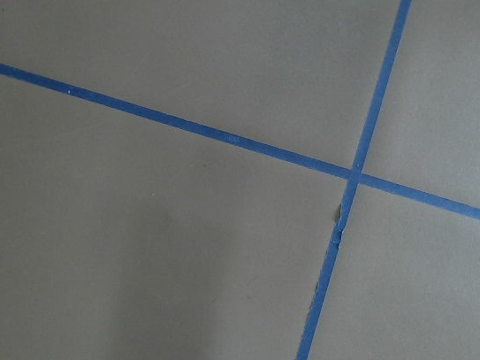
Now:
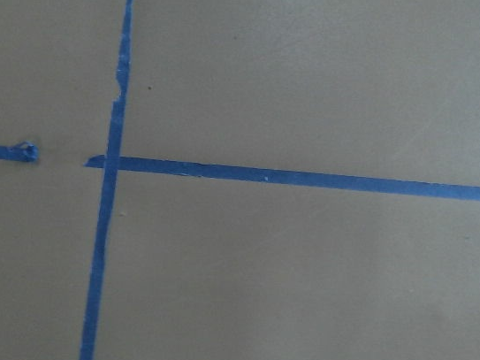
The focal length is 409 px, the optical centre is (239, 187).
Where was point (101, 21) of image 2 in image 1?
out of view
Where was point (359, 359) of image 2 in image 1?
[103, 235]
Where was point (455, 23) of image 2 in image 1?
[237, 7]
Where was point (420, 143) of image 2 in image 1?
[187, 90]
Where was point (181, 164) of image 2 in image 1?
[11, 68]
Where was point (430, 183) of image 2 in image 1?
[188, 120]
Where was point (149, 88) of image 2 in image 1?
[3, 9]
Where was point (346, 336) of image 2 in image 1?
[98, 216]
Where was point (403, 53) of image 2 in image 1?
[192, 21]
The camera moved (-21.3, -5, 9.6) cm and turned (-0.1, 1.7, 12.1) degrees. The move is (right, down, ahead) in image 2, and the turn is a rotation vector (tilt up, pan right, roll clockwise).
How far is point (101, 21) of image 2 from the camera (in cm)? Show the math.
Match in image 1: out of view, so can't triangulate
Depth by eye: about 30.6 cm
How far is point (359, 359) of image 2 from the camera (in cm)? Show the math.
Match in image 1: (103, 235)
Lens distortion: small
Corrected for the turn = (103, 235) rotated by (0.1, -1.7, -12.1) degrees = (103, 264)
Shift in x = 103 - 359 = -256 px
Pixels from centre = 103 - 239 = -136 px
Depth = (focal length * move right - pixels from centre * move ahead) / shift = (409 * (-21.3) - (-136) * 9.6) / (-256) = (-8711.7 - (-1305.6)) / (-256) = -7406.1 / (-256) = 28.9 cm
